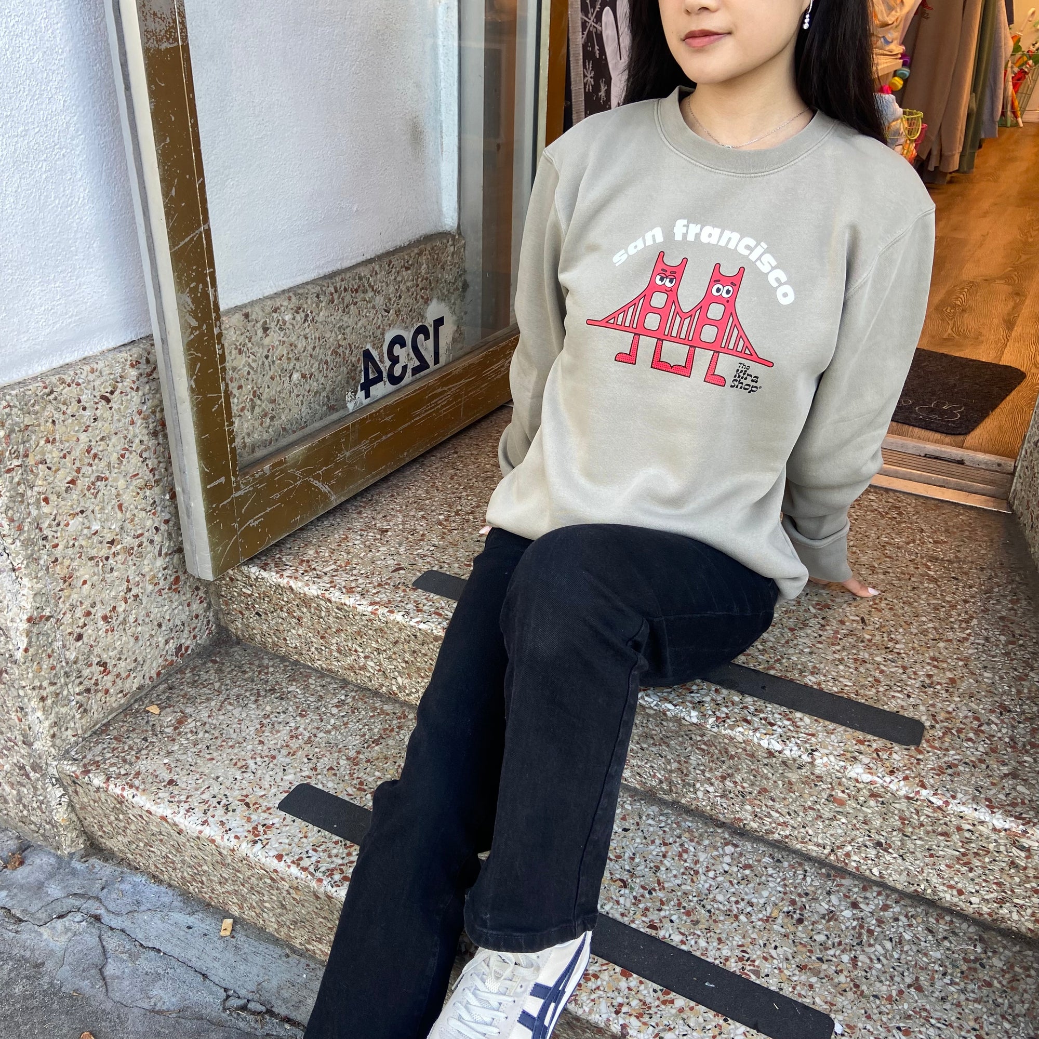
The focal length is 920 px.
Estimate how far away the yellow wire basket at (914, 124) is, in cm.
352.9
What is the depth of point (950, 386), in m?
2.59
